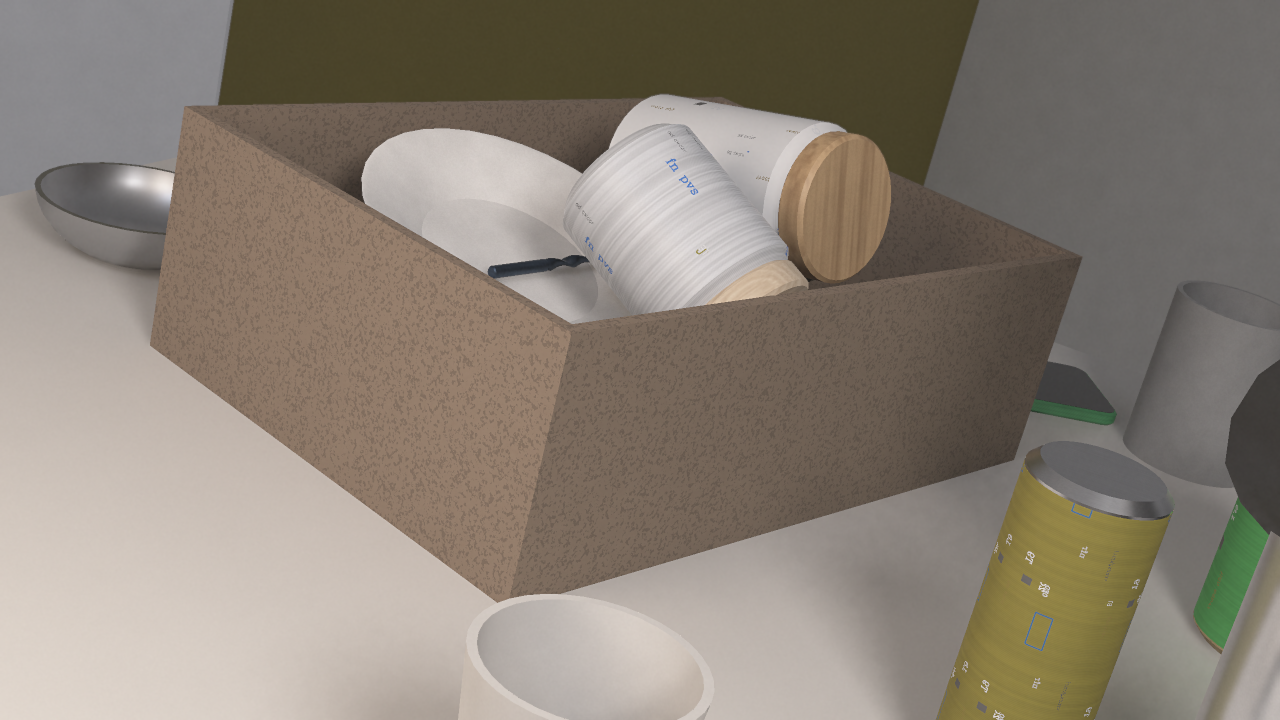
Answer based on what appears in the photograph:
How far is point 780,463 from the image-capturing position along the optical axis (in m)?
0.821

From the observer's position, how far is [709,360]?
0.748 metres

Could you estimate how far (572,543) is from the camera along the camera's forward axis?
0.732 m

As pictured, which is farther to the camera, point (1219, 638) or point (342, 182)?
point (342, 182)

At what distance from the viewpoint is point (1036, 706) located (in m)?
0.636

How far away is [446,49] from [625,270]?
274.0 cm

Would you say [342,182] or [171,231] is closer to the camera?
[171,231]

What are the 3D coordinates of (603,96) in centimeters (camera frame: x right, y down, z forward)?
(-7.4, -53.2, 367.8)

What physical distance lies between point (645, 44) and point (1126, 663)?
2984 mm

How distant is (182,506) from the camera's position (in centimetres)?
73.5

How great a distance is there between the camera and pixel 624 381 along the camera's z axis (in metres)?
0.712

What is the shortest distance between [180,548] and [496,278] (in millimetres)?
209

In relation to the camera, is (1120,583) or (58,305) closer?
(1120,583)

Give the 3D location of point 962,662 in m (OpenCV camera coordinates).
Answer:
(0.116, 0.109, 0.657)

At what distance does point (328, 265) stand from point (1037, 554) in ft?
1.062

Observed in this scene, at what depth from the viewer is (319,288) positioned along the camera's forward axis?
77.7 cm

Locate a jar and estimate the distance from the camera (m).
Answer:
(674, 226), 0.777 m

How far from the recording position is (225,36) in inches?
87.87
